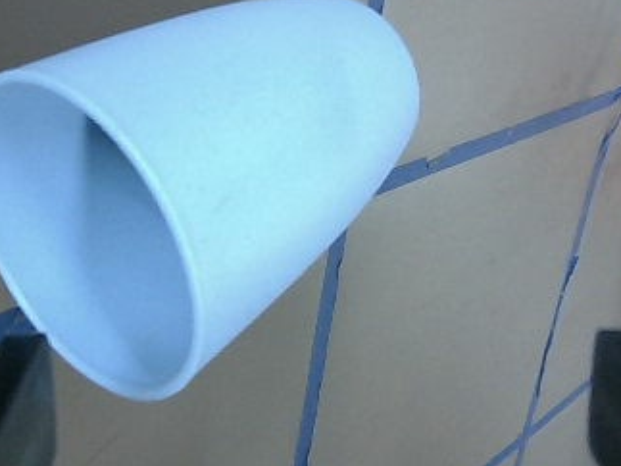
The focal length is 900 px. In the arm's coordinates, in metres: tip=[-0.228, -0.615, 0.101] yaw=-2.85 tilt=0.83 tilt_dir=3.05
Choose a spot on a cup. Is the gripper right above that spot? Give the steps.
Cup: at (166, 168)
Spot straight below the gripper: (223, 282)
Error right in the picture ≈ -0.005 m
Error up in the picture ≈ 0.025 m
Picture right, in the arm's axes = (cos(yaw), sin(yaw)) = (cos(-2.85), sin(-2.85)) = (-0.958, -0.287)
Picture up, in the arm's axes = (-sin(yaw), cos(yaw)) = (0.287, -0.958)
Move = error right × picture right + error up × picture up = -0.005 × (-0.958, -0.287) + 0.025 × (0.287, -0.958) = (0.012, -0.023) m
Goal = tip + move = (-0.228, -0.615) + (0.012, -0.023) = (-0.216, -0.638) m
Length of the move = √(0.012² + (-0.023)²) = 0.026 m
Lined up (within 0.02 m)? 0.026 ≥ 0.02, so no
